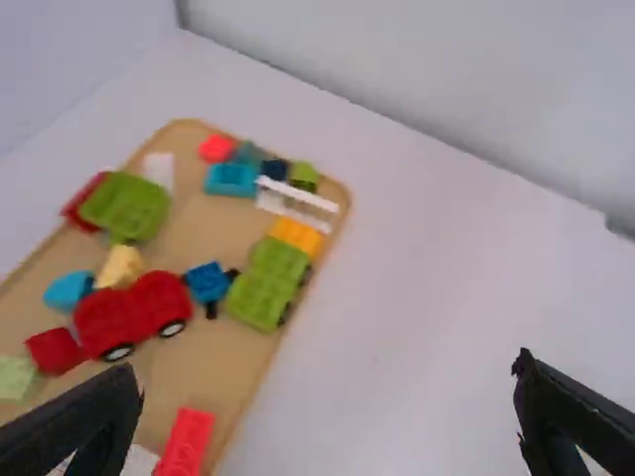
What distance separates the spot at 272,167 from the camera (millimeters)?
463 mm
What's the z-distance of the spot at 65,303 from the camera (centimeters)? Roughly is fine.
35 cm
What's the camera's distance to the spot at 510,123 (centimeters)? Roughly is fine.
54 cm
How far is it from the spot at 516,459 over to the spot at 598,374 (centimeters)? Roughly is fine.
14 cm
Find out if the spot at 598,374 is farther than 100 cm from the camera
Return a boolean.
false
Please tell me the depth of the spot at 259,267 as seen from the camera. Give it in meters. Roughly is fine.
0.40 m
